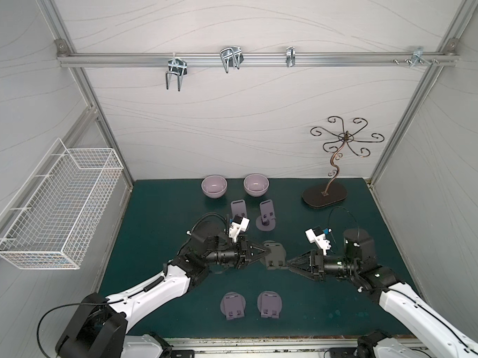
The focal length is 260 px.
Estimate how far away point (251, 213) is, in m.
1.032
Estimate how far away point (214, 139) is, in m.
1.100
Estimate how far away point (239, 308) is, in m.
0.847
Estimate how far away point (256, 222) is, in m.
1.091
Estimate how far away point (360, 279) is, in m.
0.601
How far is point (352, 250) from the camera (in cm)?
62.5
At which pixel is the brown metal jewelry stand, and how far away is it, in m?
(324, 195), 1.172 m
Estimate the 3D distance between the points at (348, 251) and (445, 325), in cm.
22.6
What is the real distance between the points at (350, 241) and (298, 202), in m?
0.571
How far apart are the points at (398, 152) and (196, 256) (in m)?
0.976
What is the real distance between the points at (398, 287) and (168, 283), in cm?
49.9
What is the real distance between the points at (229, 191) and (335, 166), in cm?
46.7
